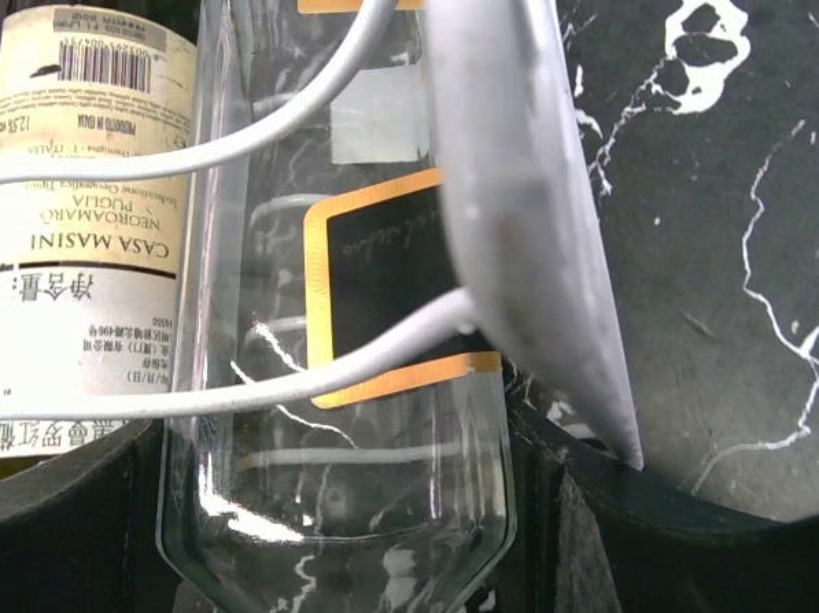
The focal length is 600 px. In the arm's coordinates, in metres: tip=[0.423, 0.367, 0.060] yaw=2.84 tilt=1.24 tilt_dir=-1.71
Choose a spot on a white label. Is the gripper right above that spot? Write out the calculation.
White label: at (61, 328)
Spot straight below the gripper: (348, 405)
Offset right in the image ≈ -0.056 m
Offset up in the image ≈ 0.015 m
Image right, in the arm's axes = (cos(yaw), sin(yaw)) = (cos(2.84), sin(2.84)) = (-0.955, 0.297)
Image up, in the arm's axes = (-sin(yaw), cos(yaw)) = (-0.297, -0.955)
Move = offset right * image right + offset up * image up = -0.056 * (-0.955, 0.297) + 0.015 * (-0.297, -0.955) = (0.049, -0.031) m
Target = tip + move = (0.423, 0.367) + (0.049, -0.031) = (0.472, 0.336) m
Distance to move = sqrt(0.049^2 + (-0.031)^2) = 0.058 m
Lined up (within 0.02 m)? 0.058 >= 0.02, so no
